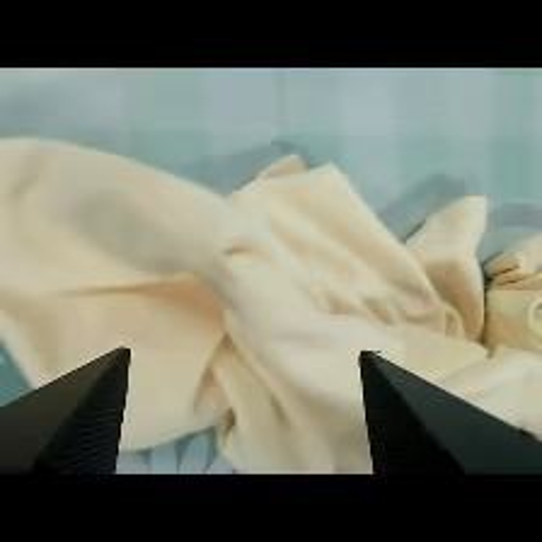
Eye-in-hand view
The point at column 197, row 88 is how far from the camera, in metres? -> I'd say 0.267 metres.
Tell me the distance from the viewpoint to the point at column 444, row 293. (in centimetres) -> Around 35.4 centimetres.
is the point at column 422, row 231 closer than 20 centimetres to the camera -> No
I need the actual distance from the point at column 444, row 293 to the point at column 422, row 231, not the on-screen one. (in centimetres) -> I get 4.2 centimetres.
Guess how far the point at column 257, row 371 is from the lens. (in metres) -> Maybe 0.277 metres.
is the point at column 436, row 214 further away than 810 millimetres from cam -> No
